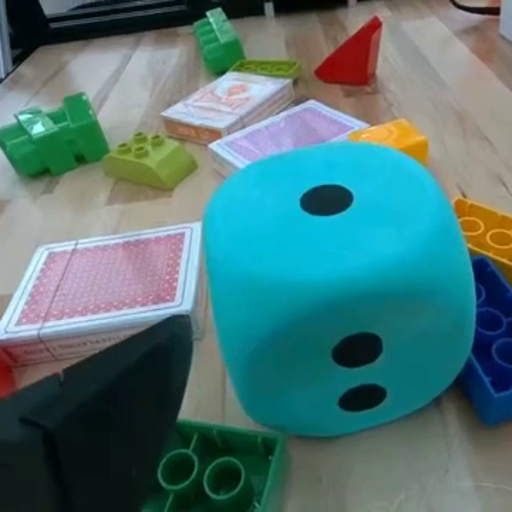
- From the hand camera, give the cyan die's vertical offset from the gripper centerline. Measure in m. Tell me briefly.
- Should be 0.010 meters up.
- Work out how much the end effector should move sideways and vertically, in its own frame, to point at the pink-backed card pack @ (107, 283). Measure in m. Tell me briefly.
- Go 0.109 meters left and 0.032 meters down.
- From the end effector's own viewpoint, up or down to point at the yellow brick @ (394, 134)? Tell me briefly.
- Go up to aim at the yellow brick @ (394, 134).
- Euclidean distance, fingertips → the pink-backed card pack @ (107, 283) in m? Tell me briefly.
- roughly 0.155 meters
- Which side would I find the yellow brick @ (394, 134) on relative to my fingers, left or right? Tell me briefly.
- I'm going with right.
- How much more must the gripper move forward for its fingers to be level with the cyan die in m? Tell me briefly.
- The cyan die is 0.018 meters ahead.
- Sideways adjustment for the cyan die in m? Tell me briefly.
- Roughly 0.004 meters left.
